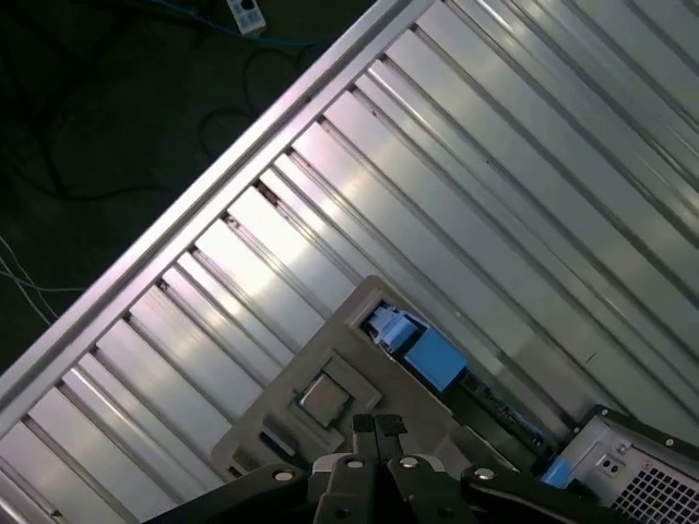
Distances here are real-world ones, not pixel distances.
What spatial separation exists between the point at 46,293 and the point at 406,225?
1.188 m

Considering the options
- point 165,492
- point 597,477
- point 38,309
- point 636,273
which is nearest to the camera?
point 597,477

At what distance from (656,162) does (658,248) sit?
7.9 cm

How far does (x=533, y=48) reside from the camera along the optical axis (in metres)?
0.394

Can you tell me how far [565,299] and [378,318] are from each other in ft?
0.627

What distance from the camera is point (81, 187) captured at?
1.187 m

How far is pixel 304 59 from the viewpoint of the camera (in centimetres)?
123.8

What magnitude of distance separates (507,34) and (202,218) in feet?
1.058

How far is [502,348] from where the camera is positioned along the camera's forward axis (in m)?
0.381

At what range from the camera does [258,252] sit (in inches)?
14.93

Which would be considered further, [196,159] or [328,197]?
[196,159]

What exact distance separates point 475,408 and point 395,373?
0.486ft

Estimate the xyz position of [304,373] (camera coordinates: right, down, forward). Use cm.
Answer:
(-3.6, 8.9, 36.3)

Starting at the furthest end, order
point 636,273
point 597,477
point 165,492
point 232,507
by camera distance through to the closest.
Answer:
1. point 636,273
2. point 165,492
3. point 597,477
4. point 232,507

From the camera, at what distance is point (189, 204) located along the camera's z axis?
0.375 metres

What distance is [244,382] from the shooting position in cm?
37.1

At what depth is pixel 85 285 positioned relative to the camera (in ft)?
3.872

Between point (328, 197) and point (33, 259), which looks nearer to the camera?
point (328, 197)

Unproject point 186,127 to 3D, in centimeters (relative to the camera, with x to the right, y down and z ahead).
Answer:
(-45.0, -39.1, 120.7)

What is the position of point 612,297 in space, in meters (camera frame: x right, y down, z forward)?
(0.239, 0.027, 0.387)

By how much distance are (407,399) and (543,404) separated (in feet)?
0.403

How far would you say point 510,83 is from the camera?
392 mm
